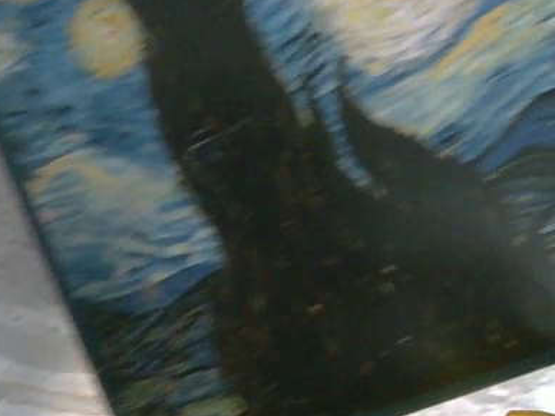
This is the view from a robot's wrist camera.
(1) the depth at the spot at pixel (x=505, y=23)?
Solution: 8.2 cm
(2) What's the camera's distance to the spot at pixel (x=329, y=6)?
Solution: 8.1 cm
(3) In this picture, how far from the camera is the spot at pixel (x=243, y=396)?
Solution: 8.4 cm
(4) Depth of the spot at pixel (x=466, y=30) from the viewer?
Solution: 8.2 cm
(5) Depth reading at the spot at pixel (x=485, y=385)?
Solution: 8.6 cm
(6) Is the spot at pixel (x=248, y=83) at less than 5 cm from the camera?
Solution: No
